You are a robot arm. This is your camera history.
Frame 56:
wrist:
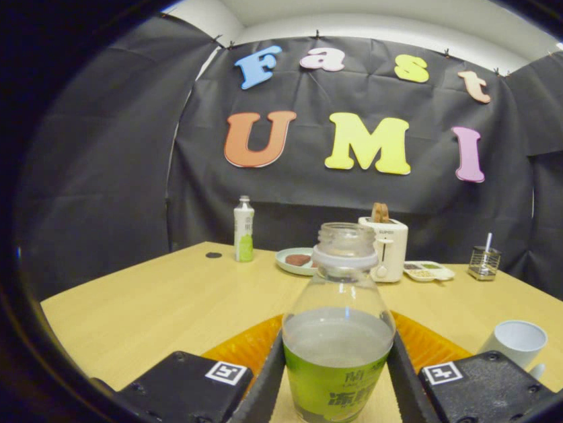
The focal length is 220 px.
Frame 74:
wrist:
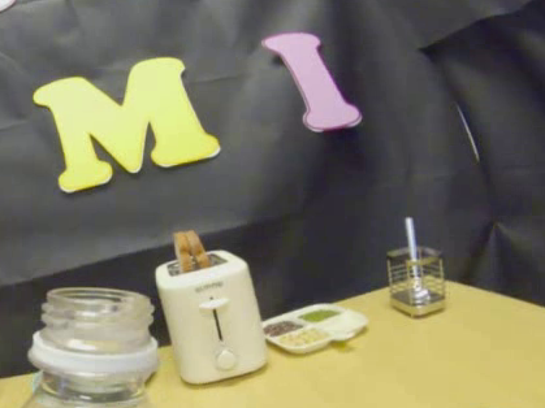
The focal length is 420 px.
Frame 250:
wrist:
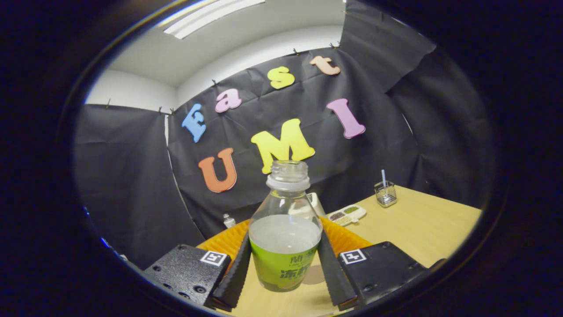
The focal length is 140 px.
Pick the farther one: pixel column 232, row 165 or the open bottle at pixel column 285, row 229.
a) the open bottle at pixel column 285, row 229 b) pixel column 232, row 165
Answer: b)
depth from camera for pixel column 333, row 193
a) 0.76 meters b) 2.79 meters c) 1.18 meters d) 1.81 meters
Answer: a)
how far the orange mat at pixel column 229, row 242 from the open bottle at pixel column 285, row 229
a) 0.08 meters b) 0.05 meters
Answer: b)
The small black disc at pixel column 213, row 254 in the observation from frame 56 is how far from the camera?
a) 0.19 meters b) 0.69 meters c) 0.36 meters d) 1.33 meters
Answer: b)
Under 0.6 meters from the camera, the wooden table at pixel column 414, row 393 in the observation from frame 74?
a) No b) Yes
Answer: b)
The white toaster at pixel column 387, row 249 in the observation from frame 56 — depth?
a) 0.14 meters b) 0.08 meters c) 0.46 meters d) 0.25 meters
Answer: c)
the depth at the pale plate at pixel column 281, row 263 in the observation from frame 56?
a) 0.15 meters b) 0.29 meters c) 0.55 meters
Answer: c)
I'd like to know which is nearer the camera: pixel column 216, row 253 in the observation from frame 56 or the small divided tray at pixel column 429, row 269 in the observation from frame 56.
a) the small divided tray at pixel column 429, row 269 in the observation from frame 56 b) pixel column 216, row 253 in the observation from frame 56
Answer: a)
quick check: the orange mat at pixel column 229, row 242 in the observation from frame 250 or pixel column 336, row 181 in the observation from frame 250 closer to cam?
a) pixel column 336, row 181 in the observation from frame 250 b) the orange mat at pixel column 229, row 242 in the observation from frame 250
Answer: b)
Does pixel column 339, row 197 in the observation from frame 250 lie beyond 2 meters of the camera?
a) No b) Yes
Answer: a)
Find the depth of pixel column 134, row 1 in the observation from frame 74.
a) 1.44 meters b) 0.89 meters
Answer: b)
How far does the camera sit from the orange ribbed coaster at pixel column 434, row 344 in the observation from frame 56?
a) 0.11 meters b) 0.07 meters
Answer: b)
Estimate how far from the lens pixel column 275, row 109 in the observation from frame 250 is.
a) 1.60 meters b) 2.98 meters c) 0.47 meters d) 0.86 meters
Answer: d)
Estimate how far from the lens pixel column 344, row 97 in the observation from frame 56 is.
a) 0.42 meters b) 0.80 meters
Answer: b)
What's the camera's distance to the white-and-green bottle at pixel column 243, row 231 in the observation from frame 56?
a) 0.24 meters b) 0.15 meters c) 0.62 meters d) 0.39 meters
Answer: c)
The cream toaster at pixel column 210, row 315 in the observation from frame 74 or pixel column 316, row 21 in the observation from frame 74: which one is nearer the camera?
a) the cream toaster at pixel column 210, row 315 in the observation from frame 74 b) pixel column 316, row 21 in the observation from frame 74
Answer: a)
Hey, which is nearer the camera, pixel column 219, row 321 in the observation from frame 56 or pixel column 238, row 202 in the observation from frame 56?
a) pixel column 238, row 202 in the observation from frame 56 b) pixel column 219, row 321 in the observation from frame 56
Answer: b)
